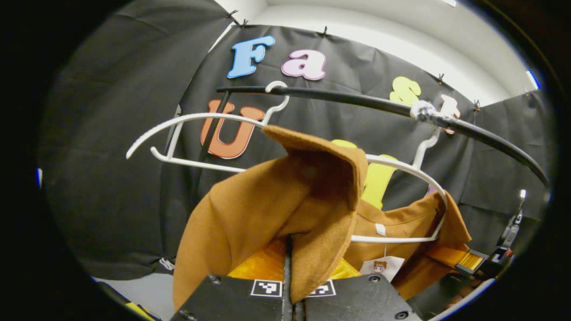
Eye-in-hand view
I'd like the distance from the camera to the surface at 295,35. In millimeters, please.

634 mm

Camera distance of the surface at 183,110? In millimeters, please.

679 mm

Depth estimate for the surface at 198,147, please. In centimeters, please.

68 cm

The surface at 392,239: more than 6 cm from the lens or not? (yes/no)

Yes

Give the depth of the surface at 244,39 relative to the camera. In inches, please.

26 in

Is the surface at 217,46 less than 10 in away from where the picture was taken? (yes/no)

No

